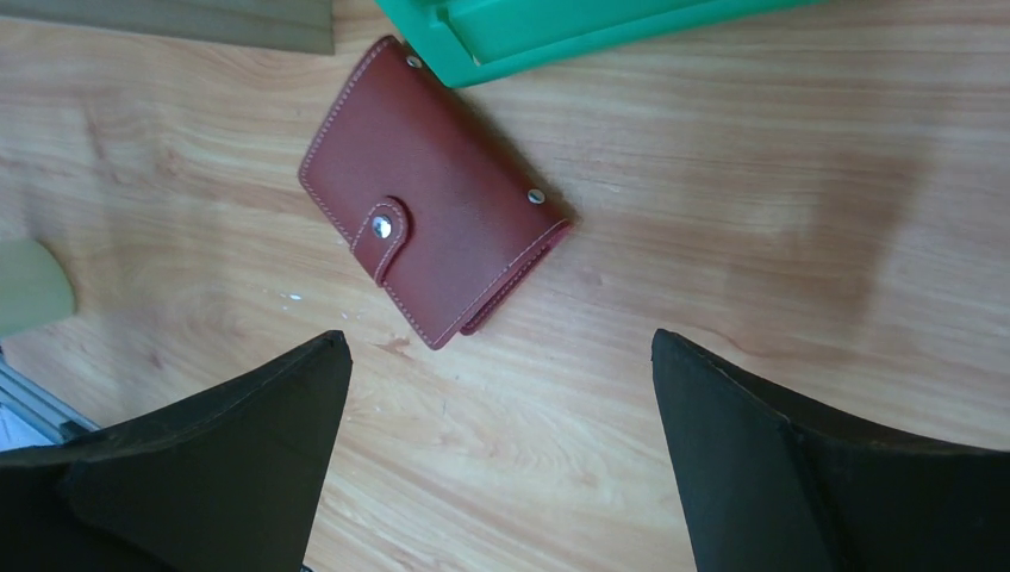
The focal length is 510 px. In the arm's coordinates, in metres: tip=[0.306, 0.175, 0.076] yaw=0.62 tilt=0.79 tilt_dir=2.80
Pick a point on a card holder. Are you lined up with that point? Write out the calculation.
Card holder: pixel (436, 207)
Going straight down, the gripper lands at: (564, 293)
Error right in the picture ≈ -0.044 m
Error up in the picture ≈ 0.034 m
Picture right, in the arm's axes = (cos(yaw), sin(yaw)) = (cos(0.62), sin(0.62)) = (0.814, 0.581)
Picture up, in the arm's axes = (-sin(yaw), cos(yaw)) = (-0.581, 0.814)
Move = error right · picture right + error up · picture up = -0.044 · (0.814, 0.581) + 0.034 · (-0.581, 0.814) = (-0.056, 0.002) m
Goal = tip + move = (0.306, 0.175) + (-0.056, 0.002) = (0.250, 0.177) m
Distance to move = √((-0.056)² + 0.002²) = 0.056 m
Lined up (within 0.02 m)? 0.056 ≥ 0.02, so no
